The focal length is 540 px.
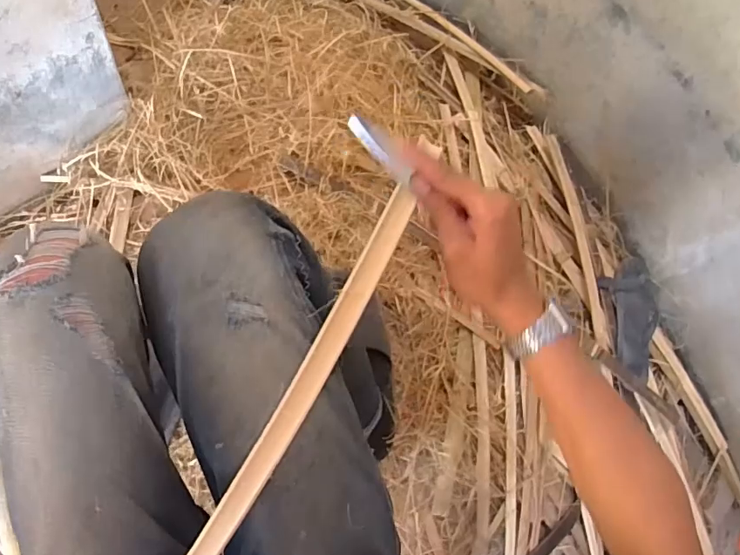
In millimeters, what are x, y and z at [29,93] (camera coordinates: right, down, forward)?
(-455, -283, 621)

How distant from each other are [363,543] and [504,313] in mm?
201

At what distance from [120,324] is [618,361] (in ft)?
2.719

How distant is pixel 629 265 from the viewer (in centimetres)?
96.2

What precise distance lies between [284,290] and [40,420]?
18.6 cm

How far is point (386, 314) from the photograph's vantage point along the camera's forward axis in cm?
86.4

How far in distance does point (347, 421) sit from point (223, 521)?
11.2cm

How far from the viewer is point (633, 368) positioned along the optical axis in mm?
863

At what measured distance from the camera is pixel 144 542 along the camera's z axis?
0.312 m

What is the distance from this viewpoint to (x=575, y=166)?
0.998 meters

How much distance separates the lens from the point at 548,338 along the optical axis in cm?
40.0

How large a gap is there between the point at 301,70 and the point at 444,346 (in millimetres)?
535

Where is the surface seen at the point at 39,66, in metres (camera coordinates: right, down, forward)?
(-0.422, -0.311, 0.599)

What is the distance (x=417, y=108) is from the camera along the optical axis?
3.103ft

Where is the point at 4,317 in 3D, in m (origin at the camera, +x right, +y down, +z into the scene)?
(-0.215, 0.019, 0.266)

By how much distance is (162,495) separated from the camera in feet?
1.087

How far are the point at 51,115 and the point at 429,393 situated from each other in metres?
0.717

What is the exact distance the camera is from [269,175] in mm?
898
